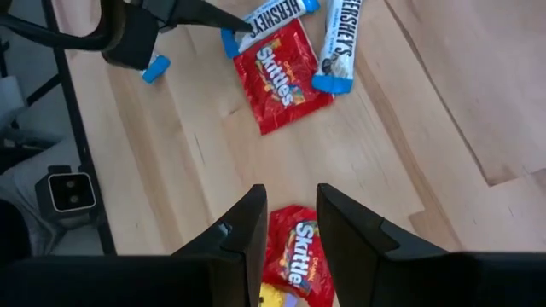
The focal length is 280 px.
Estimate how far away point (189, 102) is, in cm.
29.0
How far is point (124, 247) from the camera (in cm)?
31.4
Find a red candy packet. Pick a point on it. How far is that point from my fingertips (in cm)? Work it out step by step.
Where the fingertips would meet: pixel (298, 199), depth ~ 10.9 cm
Red candy packet: pixel (275, 65), depth ~ 24.8 cm
Forward = object depth - fingertip depth = 24.8 - 10.9 = 13.9 cm
Right of the fingertips ~ -0.6 cm
Down from the fingertips ~ -9.6 cm
Total distance = sqrt(forward**2 + right**2 + down**2) = sqrt(13.9**2 + (-0.6)**2 + (-9.6)**2) = 16.9 cm
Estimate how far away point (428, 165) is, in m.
0.205
